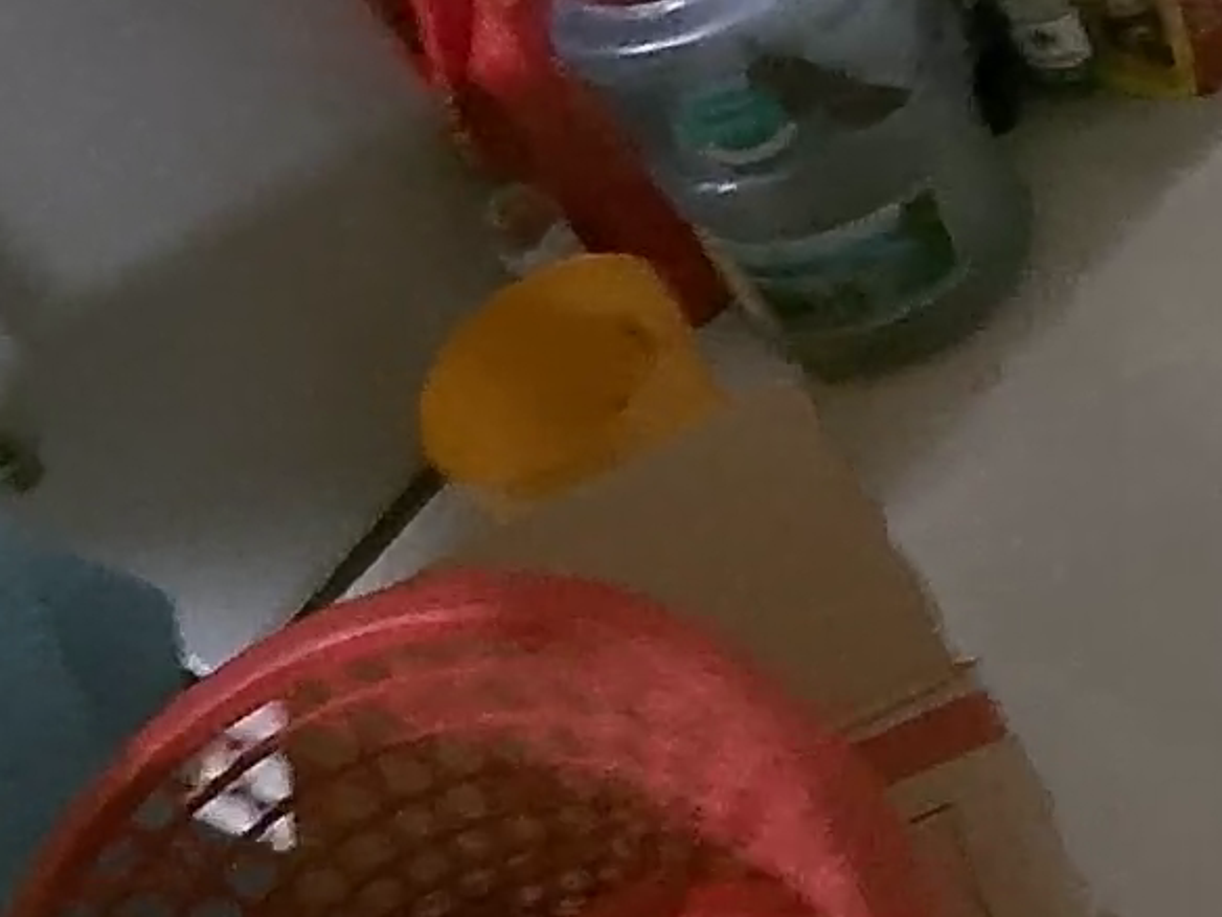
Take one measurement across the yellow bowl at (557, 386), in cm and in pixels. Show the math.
True span ≈ 19.5 cm
Edges: (424, 455), (680, 310)
Span in pixels = √((680 − 424)² + (455 − 310)²) = 294 px
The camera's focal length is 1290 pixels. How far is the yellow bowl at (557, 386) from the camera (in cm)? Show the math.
Depth = focal length × true span / span in pixels = 1290 × 19.5 / 294 = 85.6 cm
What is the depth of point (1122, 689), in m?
0.772
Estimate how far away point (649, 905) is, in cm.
31.0
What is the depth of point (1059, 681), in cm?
79.6
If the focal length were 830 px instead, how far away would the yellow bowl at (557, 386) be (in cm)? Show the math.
Depth = focal length × true span / span in pixels = 830 × 19.5 / 294 = 55.1 cm
